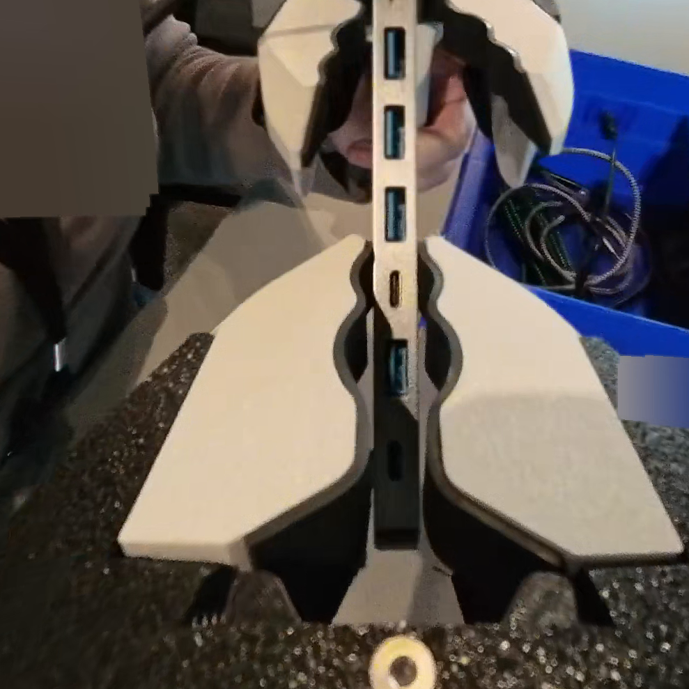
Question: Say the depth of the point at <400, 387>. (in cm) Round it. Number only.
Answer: 12

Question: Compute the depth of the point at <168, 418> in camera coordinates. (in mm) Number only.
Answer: 84

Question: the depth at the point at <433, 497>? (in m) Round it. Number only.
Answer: 0.08

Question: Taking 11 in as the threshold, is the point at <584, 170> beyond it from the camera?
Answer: Yes.

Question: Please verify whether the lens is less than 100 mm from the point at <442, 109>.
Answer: No.

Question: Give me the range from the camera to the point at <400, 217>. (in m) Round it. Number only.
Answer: 0.12

